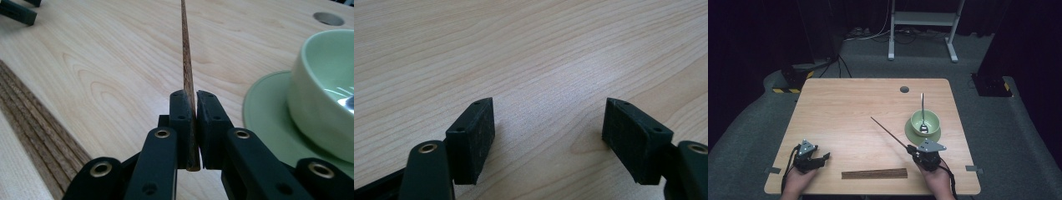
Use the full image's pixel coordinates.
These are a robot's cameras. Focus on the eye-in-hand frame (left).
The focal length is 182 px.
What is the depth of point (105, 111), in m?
0.186
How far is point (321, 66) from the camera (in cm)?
17.9
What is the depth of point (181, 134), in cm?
7.9
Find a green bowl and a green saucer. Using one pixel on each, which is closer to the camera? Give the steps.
Green bowl: at (322, 103), depth ≈ 11.7 cm
Green saucer: at (268, 103), depth ≈ 19.0 cm
Comparison: 11.7 < 19.0
Closer to the camera: green bowl
